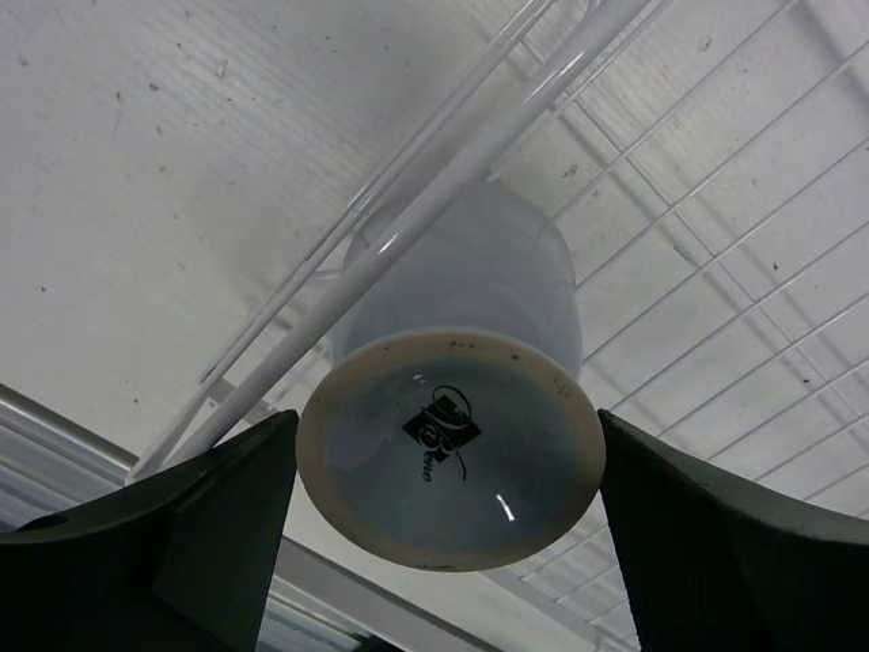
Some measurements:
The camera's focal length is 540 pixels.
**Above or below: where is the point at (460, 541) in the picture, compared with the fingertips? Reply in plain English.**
In the picture, the point at (460, 541) is below the fingertips.

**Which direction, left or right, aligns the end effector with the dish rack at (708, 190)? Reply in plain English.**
Hmm, right.

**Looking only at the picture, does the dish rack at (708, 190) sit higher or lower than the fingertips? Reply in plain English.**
The dish rack at (708, 190) is higher in the picture.

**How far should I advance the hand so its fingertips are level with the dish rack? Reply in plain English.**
0.108 m.

